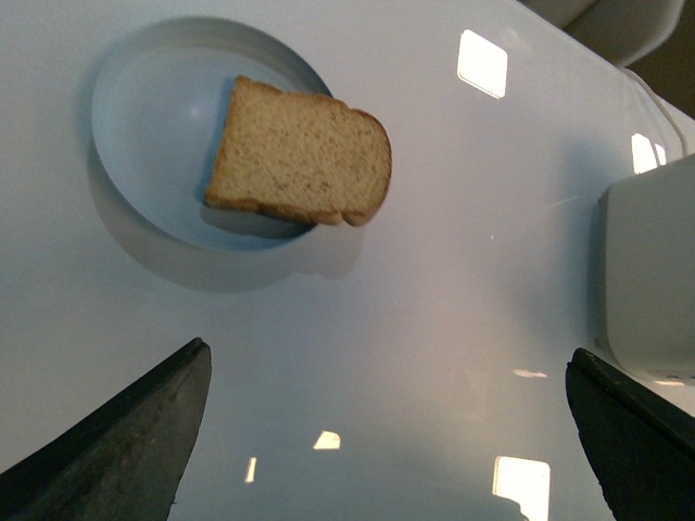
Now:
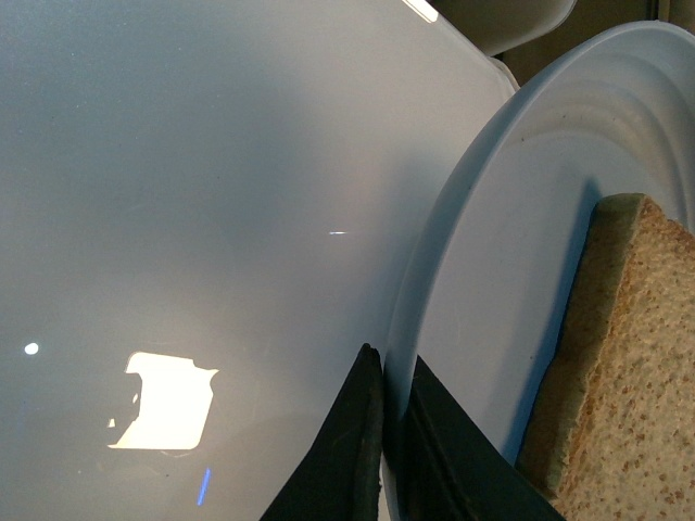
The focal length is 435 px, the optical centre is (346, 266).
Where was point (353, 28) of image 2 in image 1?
[520, 52]
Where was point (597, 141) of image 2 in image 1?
out of view
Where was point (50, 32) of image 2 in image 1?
[359, 64]
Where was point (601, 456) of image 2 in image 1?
moved
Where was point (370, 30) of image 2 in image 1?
[531, 53]
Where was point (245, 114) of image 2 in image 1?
[465, 111]
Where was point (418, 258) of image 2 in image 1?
moved
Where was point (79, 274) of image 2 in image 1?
[388, 210]
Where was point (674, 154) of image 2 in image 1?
out of view
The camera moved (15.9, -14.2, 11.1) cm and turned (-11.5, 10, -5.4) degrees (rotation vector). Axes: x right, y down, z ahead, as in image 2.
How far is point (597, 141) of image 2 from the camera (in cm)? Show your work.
Same point in image 1: out of view, so can't triangulate
Depth by eye ≈ 14.9 cm
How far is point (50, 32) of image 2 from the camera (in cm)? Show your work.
Same point in image 1: (359, 64)
Lens distortion: small
With the camera's turn undone = (359, 64) rotated by (11.5, -10, 5.4) degrees = (305, -58)
Parallax in x = 305 - 50 = 255 px
Pixels from centre = 305 - 346 = -41 px
Depth = (focal length * move right - pixels from centre * move ahead) / parallax = (435 * 15.9 - (-41) * 11.1) / 255 = (6916.5 - (-455.1)) / 255 = 7371.6 / 255 = 28.9 cm
